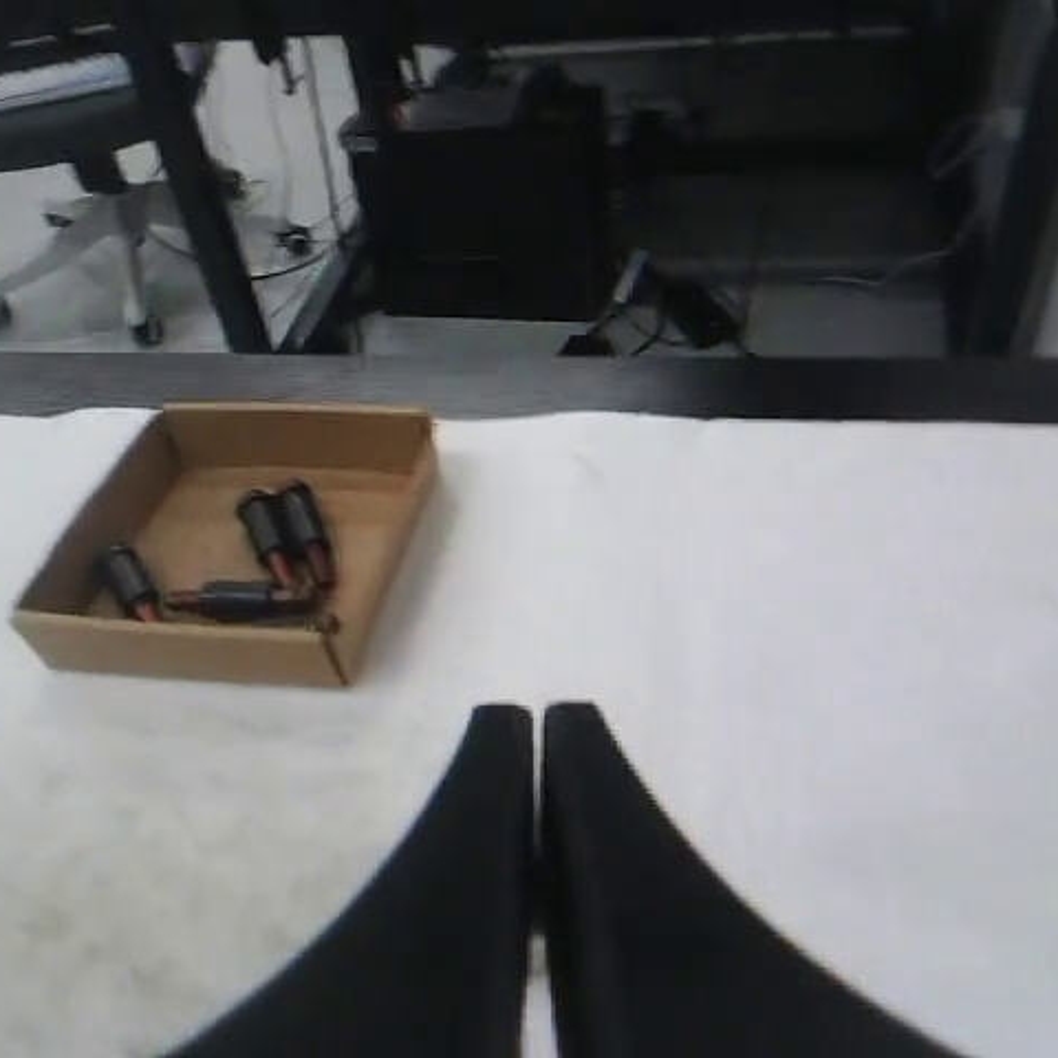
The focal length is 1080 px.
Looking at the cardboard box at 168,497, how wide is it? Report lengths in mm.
164 millimeters
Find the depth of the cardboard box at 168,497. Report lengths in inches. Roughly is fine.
22 inches
